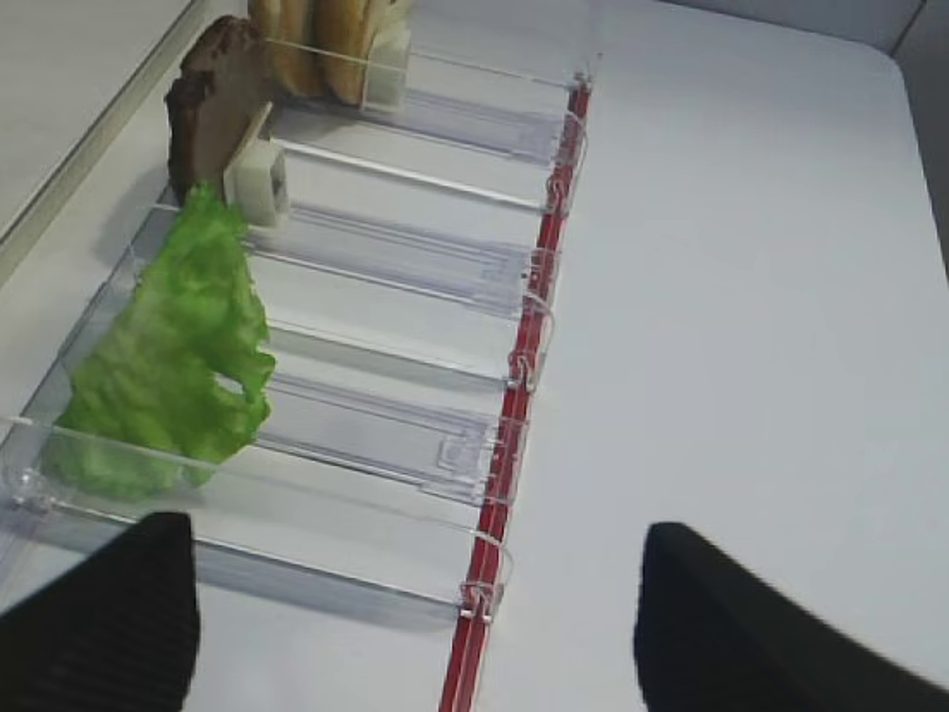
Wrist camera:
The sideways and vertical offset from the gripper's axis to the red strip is 16mm right and 120mm down.
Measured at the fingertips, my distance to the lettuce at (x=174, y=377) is 183mm.
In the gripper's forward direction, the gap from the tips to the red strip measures 137mm.
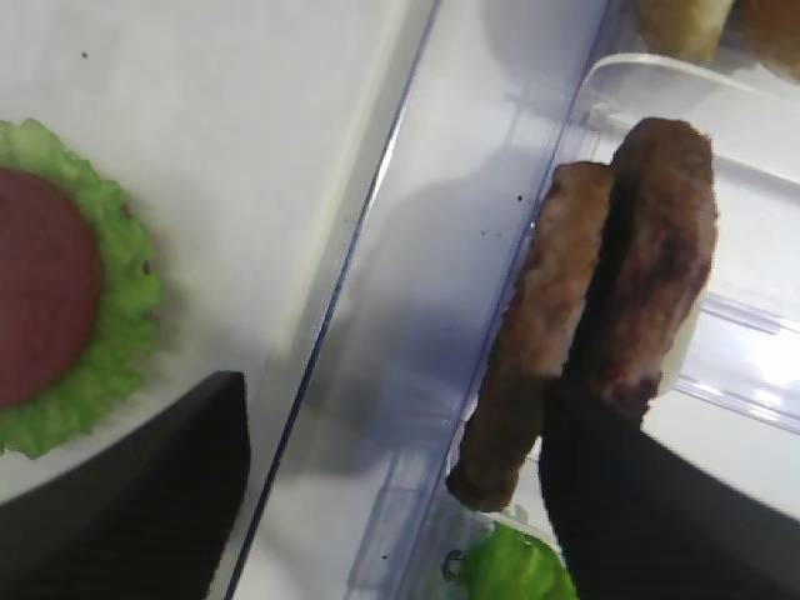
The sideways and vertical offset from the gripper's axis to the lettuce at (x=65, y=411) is 115mm left and 51mm down.
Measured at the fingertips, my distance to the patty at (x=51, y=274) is 144mm.
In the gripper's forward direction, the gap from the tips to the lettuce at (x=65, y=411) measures 75mm.
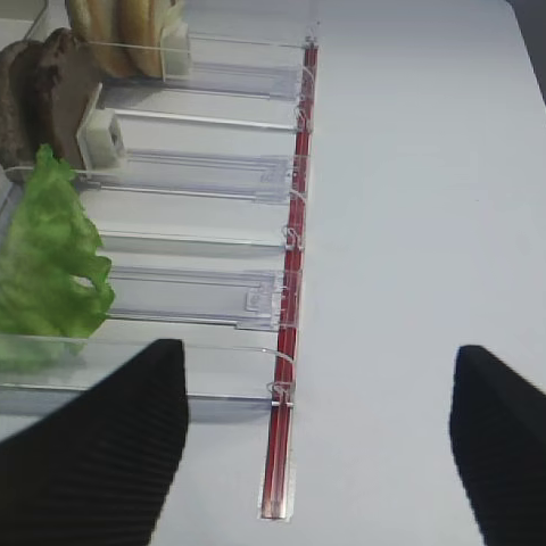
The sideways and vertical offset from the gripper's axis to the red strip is 24mm left and 130mm down.
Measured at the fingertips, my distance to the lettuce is 202mm.
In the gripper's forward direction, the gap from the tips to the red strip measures 117mm.
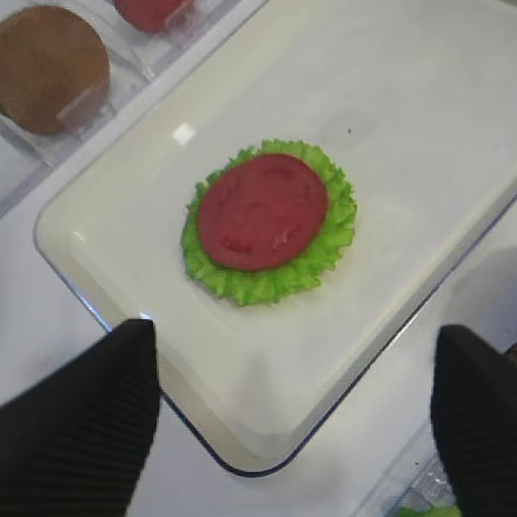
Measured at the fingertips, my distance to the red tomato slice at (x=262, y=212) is 234mm.
